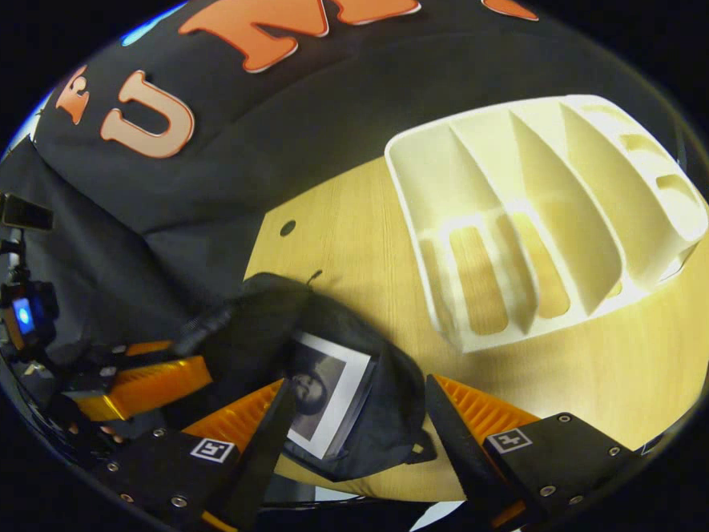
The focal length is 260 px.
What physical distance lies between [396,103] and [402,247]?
1.149 feet

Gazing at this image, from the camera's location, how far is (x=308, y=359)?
0.330m

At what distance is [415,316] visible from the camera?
1.089 feet

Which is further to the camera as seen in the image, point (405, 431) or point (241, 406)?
point (405, 431)

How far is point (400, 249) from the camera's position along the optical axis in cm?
41.6

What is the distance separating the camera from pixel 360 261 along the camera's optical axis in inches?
17.73

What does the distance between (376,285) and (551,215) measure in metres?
0.296

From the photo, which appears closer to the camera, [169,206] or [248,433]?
[248,433]

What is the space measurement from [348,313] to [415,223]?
0.579 feet

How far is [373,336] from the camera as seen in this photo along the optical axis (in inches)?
12.27

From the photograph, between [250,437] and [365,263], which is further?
[365,263]

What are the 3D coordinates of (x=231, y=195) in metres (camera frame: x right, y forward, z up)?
(-0.375, 0.696, 0.249)

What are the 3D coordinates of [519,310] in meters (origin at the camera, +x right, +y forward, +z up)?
(0.196, 0.254, -0.056)

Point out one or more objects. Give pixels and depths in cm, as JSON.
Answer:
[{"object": "book", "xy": [324, 395], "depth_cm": 28.7}]

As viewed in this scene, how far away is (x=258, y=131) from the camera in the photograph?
0.483 m

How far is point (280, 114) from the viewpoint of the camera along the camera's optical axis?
1.459 feet

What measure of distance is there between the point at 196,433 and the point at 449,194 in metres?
0.384

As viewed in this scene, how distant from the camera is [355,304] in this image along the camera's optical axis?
40.3 centimetres
